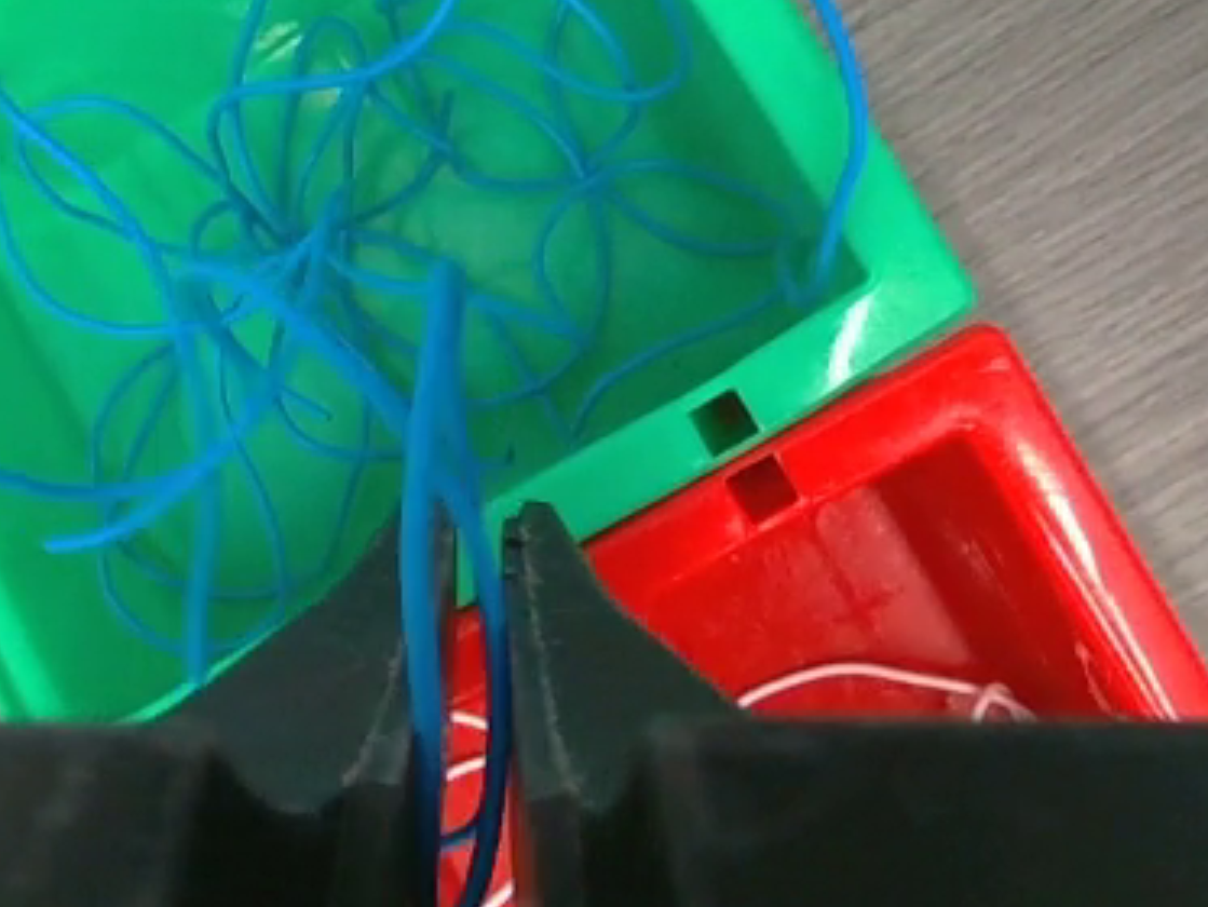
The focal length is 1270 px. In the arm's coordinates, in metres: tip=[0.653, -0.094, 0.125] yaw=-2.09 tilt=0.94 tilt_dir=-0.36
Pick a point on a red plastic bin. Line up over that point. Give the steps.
Red plastic bin: at (914, 558)
Where the gripper would land: (591, 487)
Gap right in the picture ≈ 0.058 m
Gap up in the picture ≈ -0.012 m
Picture right, in the arm's axes = (cos(yaw), sin(yaw)) = (cos(-2.09), sin(-2.09)) = (-0.496, -0.868)
Picture up, in the arm's axes = (-sin(yaw), cos(yaw)) = (0.868, -0.496)
Move = gap right * picture right + gap up * picture up = 0.058 * (-0.496, -0.868) + (-0.012) * (0.868, -0.496) = (-0.039, -0.044) m
Target = tip + move = (0.653, -0.094) + (-0.039, -0.044) = (0.614, -0.138) m
Length of the move = sqrt((-0.039)^2 + (-0.044)^2) = 0.059 m
Lined up before the move (within 0.02 m)? 0.059 >= 0.02, so no
